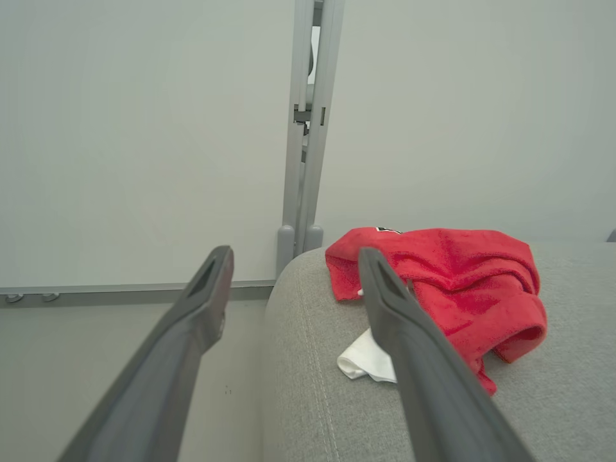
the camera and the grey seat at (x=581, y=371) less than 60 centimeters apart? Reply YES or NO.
YES
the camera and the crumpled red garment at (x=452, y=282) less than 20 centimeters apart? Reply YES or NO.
NO
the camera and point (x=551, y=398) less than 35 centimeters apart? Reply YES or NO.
YES
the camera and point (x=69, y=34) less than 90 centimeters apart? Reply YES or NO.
YES
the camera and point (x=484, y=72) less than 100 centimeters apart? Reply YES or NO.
YES
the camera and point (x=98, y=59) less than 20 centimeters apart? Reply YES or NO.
NO
